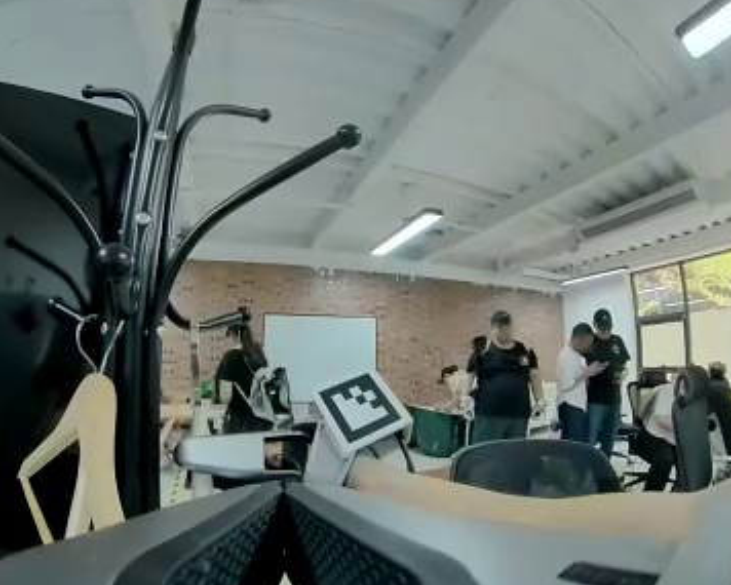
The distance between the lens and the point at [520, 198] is 129.8 in.
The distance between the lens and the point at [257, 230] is 146.6 in.
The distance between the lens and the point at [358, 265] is 171.5 in.
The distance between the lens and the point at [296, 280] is 156.4 in.
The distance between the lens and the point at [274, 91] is 69.0 in.
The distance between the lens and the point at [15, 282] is 8.9 in.
